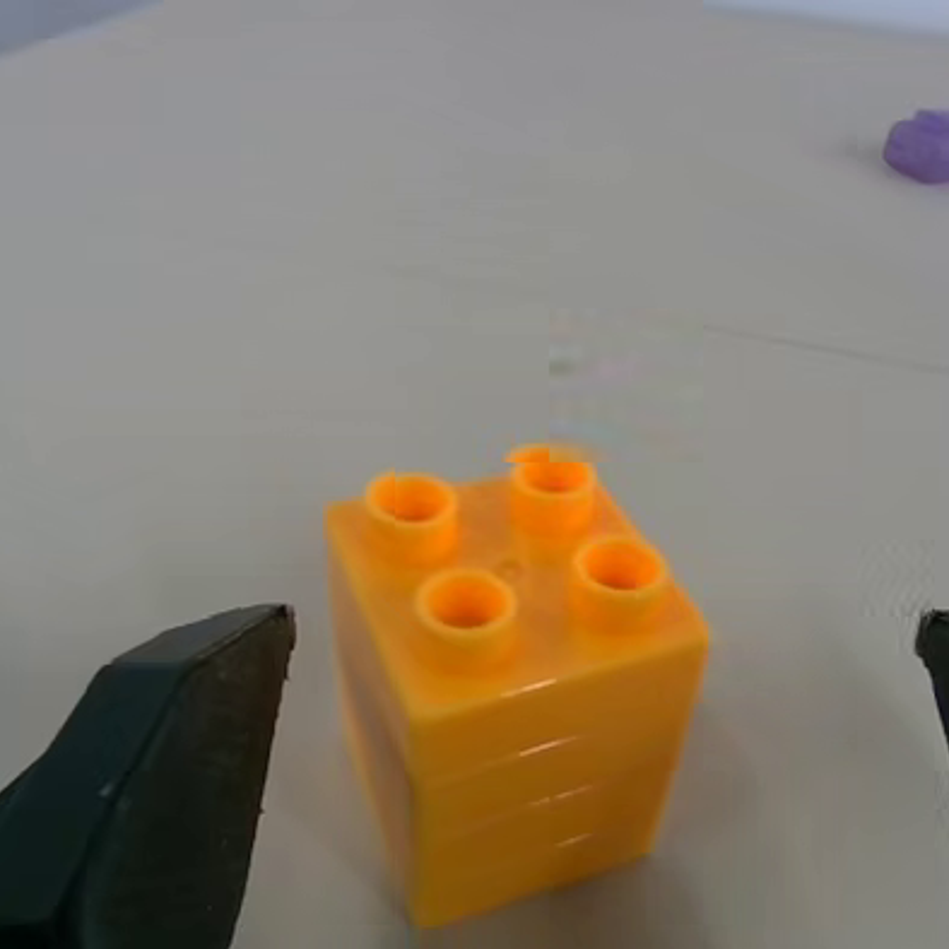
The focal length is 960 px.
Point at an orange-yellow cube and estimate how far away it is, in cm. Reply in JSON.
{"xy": [514, 694], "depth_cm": 9.1}
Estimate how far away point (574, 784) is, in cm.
10.3
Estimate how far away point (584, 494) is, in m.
0.10
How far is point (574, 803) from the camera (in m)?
0.11
